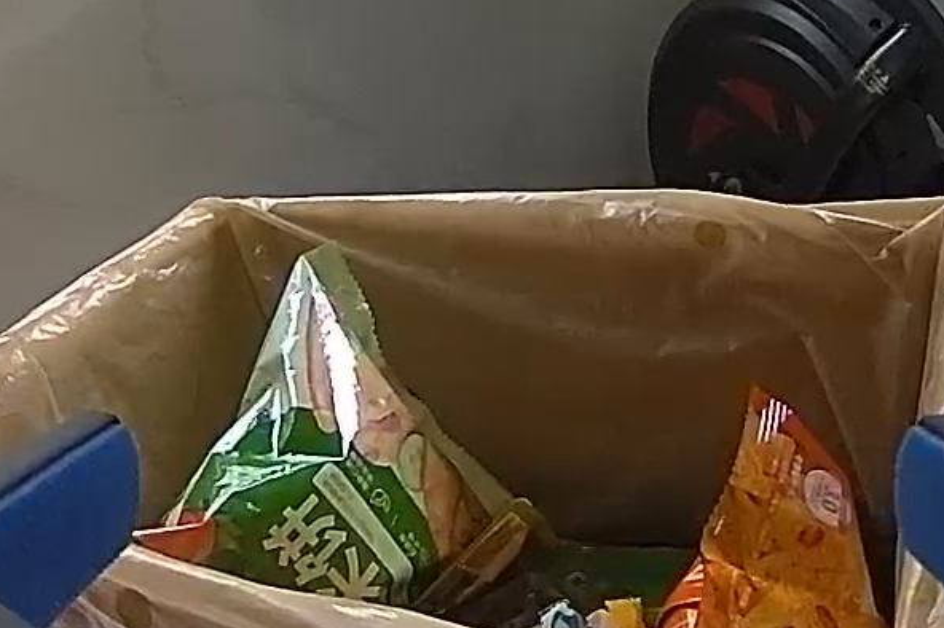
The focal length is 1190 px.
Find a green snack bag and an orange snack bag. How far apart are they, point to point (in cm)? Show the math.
Green snack bag: at (329, 490), depth: about 34.6 cm
Orange snack bag: at (790, 612), depth: about 30.0 cm
Offset across the image: about 13.3 cm
Depth offset = 34.6 - 30.0 = 4.6 cm
Straight-line distance = sqrt(offset across the image^2 + depth offset^2) = sqrt(13.3^2 + 4.6^2) = 14.1 cm
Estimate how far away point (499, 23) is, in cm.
152.4
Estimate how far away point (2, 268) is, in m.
1.261
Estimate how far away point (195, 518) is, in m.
0.320
